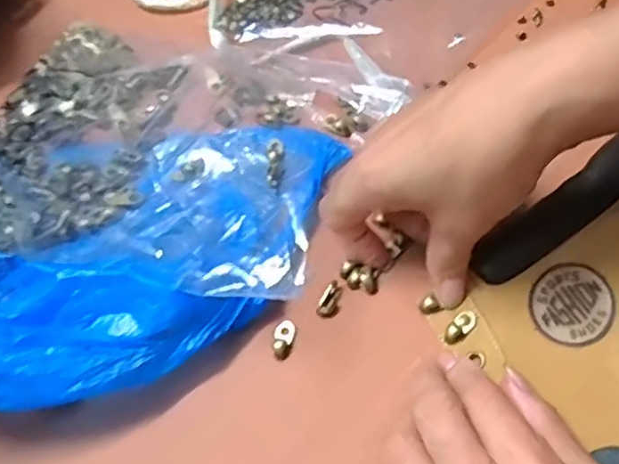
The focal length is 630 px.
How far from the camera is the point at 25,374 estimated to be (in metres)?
0.284

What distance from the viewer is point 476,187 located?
0.238m

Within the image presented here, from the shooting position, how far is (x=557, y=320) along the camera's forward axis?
0.282m

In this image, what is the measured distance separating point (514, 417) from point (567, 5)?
278 mm

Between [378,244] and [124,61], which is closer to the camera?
[378,244]

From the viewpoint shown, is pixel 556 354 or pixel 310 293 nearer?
pixel 556 354

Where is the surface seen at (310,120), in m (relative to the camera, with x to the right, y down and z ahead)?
(0.002, -0.064, 0.376)

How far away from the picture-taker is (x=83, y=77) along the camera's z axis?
424 millimetres

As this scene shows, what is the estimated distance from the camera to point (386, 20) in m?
0.407

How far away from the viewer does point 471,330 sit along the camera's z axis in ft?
0.945

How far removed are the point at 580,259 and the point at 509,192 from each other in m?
0.076

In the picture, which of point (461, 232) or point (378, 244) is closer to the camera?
point (461, 232)

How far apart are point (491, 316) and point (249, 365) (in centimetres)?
11.7

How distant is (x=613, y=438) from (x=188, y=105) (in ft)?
0.979

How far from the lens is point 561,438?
0.240m

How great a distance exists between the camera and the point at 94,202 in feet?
1.222

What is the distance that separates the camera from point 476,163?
9.16 inches

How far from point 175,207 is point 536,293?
195 mm

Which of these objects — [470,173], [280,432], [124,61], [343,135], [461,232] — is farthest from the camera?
[124,61]

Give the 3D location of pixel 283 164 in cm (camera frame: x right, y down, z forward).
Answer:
(-1.2, -3.7, 36.2)

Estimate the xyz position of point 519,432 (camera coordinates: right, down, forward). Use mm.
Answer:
(79, 75, 225)

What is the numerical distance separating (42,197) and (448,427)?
10.28 inches

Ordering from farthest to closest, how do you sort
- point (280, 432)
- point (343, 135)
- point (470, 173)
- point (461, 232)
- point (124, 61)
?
point (124, 61), point (343, 135), point (280, 432), point (461, 232), point (470, 173)
